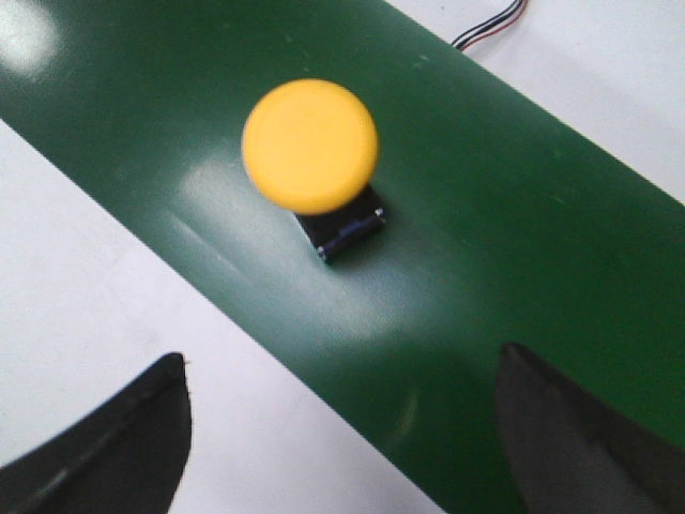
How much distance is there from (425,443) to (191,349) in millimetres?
137

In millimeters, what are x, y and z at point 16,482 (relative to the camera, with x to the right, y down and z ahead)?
(-41, 31, 68)

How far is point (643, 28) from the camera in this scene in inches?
11.73

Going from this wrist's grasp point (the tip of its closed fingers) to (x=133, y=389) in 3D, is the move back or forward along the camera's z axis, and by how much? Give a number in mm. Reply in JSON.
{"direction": "back", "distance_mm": 21}

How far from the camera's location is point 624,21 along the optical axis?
299 millimetres

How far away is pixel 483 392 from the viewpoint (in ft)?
0.652

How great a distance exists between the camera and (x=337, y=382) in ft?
0.666

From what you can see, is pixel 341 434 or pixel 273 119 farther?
pixel 341 434

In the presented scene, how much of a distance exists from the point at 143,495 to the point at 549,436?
69 millimetres

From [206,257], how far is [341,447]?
12.2 cm

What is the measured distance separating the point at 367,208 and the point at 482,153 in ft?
0.174

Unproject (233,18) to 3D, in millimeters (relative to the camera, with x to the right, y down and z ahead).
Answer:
(-46, -98, 231)

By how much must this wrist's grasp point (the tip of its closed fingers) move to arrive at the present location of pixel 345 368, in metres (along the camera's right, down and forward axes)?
(-0.001, 0.016, 0.087)

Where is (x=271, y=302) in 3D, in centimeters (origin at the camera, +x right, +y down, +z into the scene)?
(-2.7, 2.3, 20.8)

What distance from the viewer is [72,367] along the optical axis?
0.276 m

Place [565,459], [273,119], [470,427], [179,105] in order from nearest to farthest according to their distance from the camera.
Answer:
[565,459] → [273,119] → [470,427] → [179,105]

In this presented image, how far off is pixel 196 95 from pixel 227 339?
0.409 ft

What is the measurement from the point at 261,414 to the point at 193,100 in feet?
0.511

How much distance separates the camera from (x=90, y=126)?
223 mm

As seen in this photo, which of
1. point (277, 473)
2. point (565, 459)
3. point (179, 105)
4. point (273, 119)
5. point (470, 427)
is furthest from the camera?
point (277, 473)

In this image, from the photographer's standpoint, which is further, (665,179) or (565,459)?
(665,179)

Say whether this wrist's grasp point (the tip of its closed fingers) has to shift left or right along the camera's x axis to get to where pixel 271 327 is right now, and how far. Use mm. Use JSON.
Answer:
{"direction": "left", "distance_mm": 30}

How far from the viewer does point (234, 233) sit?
0.213m

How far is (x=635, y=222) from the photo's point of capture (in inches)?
8.13

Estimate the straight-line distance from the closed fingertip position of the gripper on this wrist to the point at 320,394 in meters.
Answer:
0.091

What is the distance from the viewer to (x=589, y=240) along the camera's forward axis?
206mm

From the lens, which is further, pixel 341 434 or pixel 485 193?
pixel 341 434
